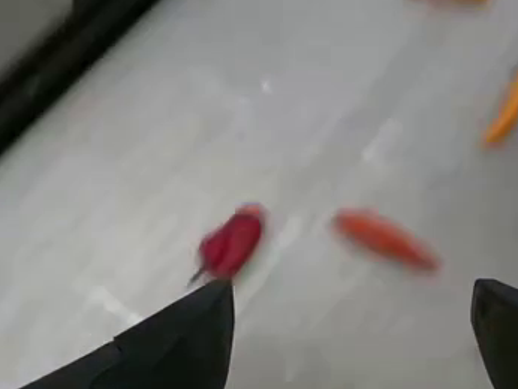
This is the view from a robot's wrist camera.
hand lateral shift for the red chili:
5.0 cm to the left
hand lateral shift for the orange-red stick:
2.7 cm to the right
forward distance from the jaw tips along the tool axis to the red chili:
11.9 cm
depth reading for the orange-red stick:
24.8 cm
